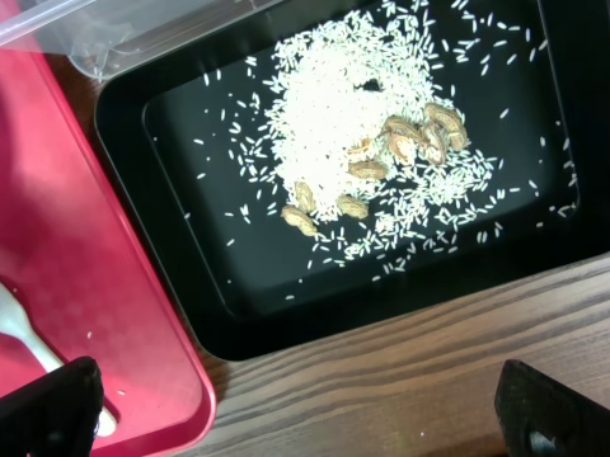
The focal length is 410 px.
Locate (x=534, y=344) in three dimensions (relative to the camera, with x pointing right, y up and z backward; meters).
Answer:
(0.162, -0.082, -0.292)

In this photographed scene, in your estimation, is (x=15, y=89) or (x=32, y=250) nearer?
(x=15, y=89)

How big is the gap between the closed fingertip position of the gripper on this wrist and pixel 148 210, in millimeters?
187

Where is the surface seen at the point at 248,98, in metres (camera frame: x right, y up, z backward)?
(-0.035, 0.081, -0.256)

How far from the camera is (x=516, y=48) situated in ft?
0.785

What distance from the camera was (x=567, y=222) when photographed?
0.265 m

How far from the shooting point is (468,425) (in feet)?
1.030

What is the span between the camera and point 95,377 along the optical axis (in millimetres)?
92

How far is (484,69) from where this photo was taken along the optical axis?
9.56 inches

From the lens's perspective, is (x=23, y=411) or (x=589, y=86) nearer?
(x=23, y=411)

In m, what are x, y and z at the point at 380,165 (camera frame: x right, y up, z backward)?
(0.047, 0.039, -0.259)

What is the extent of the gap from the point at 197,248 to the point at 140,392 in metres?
0.134

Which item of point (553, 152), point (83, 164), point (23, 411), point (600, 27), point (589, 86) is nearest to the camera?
point (23, 411)

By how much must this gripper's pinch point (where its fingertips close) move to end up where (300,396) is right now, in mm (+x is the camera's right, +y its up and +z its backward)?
(-2, -95, -221)

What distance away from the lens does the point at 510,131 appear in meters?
0.251

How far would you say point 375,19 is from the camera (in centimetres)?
23.9

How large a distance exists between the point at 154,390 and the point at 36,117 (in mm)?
216

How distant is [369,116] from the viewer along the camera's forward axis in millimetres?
252

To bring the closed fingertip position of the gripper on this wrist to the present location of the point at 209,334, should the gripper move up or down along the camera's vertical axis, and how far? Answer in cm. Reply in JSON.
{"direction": "down", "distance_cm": 3.6}

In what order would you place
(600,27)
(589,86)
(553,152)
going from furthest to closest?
(553,152) → (589,86) → (600,27)

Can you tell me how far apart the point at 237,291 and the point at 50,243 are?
0.456 feet

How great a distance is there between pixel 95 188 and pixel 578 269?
330 millimetres

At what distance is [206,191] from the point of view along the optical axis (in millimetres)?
274

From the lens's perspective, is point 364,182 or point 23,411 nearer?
point 23,411

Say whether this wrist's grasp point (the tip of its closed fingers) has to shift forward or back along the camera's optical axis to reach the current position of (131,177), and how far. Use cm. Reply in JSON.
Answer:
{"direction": "forward", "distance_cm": 15.0}

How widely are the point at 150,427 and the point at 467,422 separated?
0.816 feet

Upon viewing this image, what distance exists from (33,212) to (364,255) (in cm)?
23.4
